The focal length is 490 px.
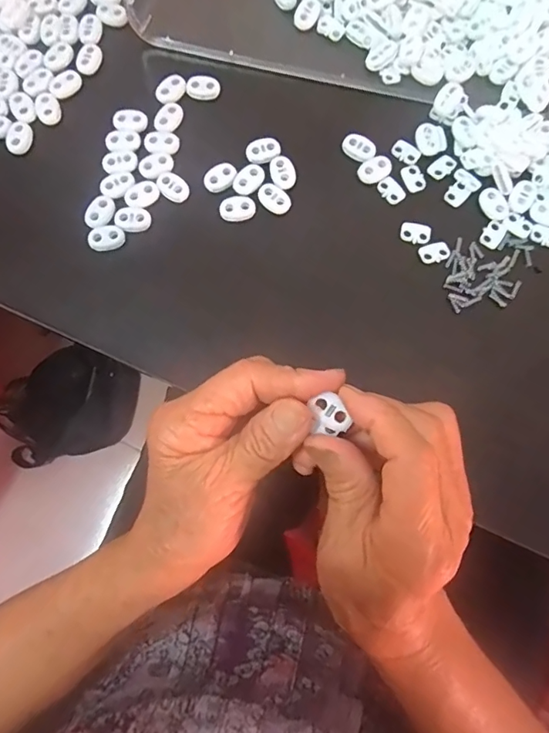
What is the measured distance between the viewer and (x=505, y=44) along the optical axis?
32.8 cm

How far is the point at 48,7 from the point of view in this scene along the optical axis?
34.3cm

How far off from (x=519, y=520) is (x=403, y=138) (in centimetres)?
25.0

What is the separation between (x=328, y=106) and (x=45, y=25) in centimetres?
20.4

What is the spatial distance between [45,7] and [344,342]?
12.37 inches

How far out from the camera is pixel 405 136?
1.071ft

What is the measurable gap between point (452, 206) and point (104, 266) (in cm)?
22.7

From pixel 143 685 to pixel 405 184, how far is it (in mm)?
350

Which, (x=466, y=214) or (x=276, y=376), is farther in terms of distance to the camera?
(x=466, y=214)

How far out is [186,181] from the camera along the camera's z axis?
0.32 meters

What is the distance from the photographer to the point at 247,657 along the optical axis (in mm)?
303

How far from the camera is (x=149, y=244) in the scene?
313 mm

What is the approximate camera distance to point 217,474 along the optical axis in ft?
0.69

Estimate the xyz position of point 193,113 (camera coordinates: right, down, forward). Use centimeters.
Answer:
(-5.5, -17.2, 33.3)

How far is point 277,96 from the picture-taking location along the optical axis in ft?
1.09

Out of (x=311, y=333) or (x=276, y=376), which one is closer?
(x=276, y=376)

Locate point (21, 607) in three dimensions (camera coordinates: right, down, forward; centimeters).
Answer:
(-13.6, 13.0, 26.3)

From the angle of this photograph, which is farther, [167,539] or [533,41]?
[533,41]

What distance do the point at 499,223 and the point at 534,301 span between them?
55 millimetres

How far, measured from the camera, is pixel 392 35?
33.5 cm

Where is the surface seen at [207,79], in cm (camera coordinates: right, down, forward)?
(-4.5, -19.3, 32.9)
